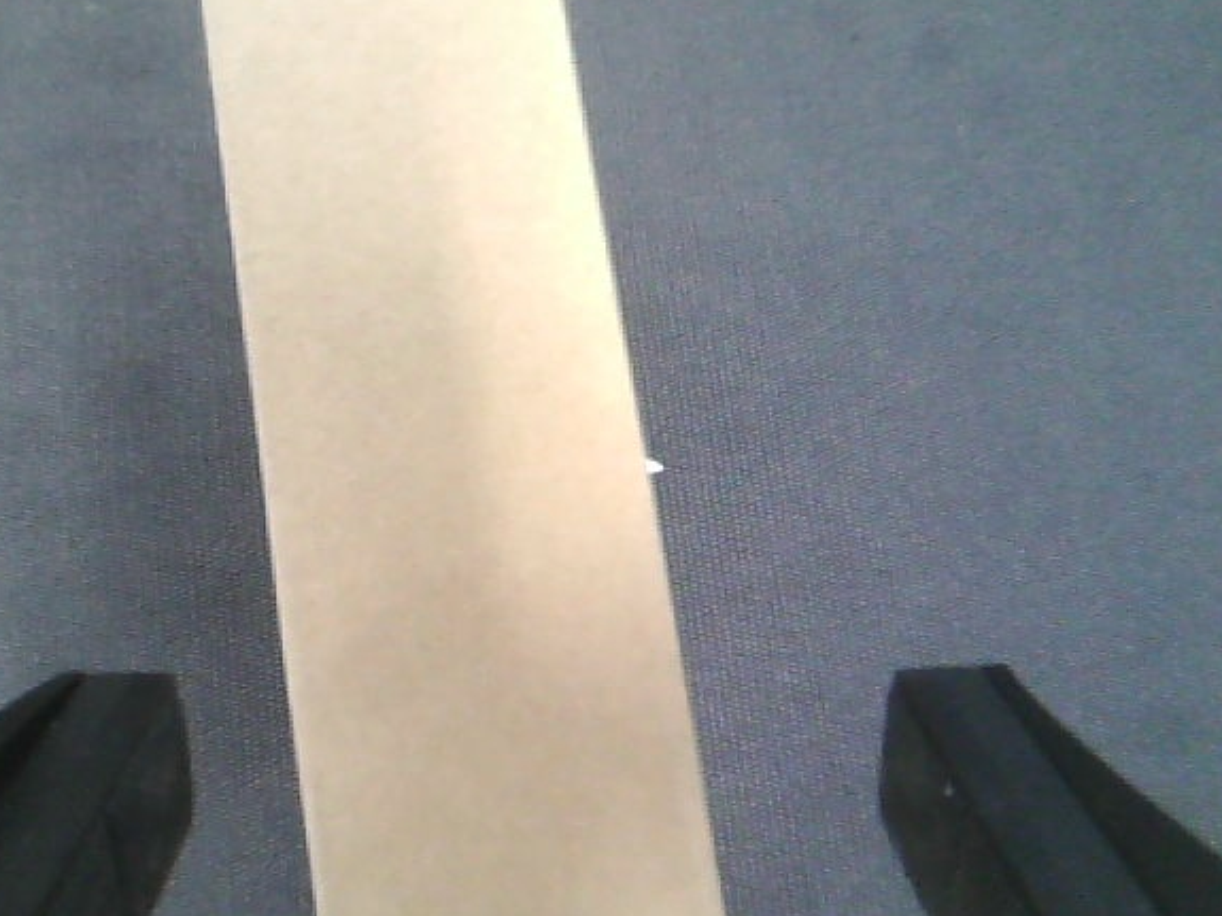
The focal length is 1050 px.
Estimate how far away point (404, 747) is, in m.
0.14
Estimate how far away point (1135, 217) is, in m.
0.30
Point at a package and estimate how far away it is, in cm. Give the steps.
Pixel: (443, 398)
Opposite edges: (266, 507), (643, 460)
Span in the image = √((643 − 266)² + (507 − 460)²) = 380 px
Real span ≈ 5.3 cm
Distance = focal length × real span / span in the image = 1050 × 5.3 / 380 = 14.6 cm
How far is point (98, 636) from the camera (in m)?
0.28
